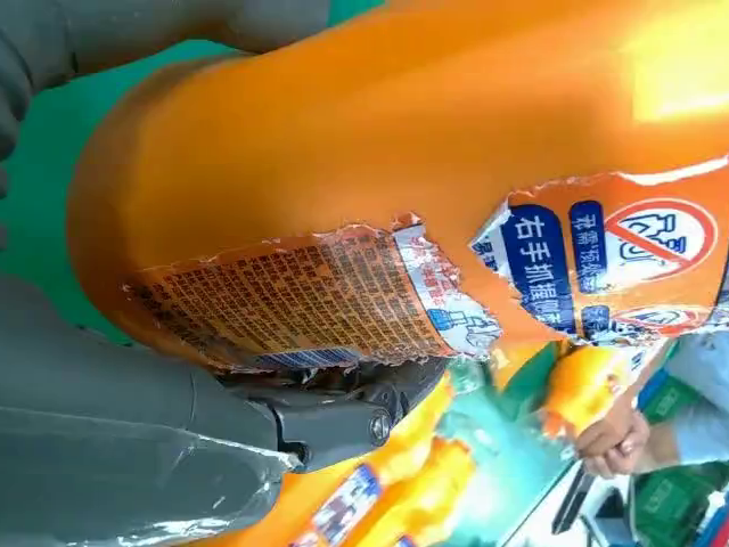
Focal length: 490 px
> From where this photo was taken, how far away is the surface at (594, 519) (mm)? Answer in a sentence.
From the lens, the surface at (594, 519) is about 964 millimeters away.
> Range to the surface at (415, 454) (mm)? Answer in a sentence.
The surface at (415, 454) is at a depth of 343 millimeters.
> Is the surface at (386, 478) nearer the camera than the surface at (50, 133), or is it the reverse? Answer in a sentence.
In the depth comparison of the surface at (386, 478) and the surface at (50, 133), the closer one is the surface at (50, 133).
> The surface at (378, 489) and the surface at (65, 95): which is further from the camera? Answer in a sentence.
Of the surface at (378, 489) and the surface at (65, 95), the more remote from the camera is the surface at (378, 489).
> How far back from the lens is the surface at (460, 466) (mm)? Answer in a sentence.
In this image, the depth of the surface at (460, 466) is roughly 429 millimeters.
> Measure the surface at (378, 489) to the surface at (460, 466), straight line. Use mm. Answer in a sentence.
The direct distance between the surface at (378, 489) and the surface at (460, 466) works out to 115 millimeters.
